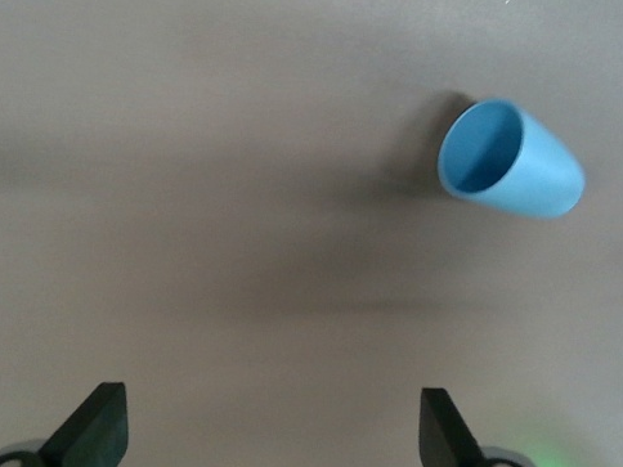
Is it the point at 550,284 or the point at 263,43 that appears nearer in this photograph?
the point at 263,43

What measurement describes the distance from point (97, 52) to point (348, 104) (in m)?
0.171

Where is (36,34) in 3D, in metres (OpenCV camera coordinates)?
(-0.160, -0.116, 0.285)

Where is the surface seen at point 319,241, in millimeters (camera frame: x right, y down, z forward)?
(7, 6, 412)

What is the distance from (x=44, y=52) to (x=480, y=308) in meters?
0.436

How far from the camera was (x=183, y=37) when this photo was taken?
311 mm

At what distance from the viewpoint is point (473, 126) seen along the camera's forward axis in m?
0.389

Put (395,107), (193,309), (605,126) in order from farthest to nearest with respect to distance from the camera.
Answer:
1. (605,126)
2. (193,309)
3. (395,107)

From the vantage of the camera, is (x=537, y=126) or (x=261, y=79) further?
(x=537, y=126)

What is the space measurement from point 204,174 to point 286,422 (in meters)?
0.277

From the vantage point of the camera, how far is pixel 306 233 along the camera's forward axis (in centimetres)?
40.5

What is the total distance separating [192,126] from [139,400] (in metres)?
0.246

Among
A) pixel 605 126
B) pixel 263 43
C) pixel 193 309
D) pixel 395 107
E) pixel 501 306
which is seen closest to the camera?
pixel 263 43

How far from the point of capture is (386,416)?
1.781 ft

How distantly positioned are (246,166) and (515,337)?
14.39 inches

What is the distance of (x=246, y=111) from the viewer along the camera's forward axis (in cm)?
34.4

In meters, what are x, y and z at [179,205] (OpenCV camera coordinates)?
(-0.096, -0.021, 0.361)

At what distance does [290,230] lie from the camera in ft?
1.309

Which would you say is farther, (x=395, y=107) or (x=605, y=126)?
(x=605, y=126)

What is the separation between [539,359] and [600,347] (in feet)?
0.296

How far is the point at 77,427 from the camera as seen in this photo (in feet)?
0.406

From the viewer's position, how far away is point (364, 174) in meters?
0.396

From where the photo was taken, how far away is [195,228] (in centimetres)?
37.3
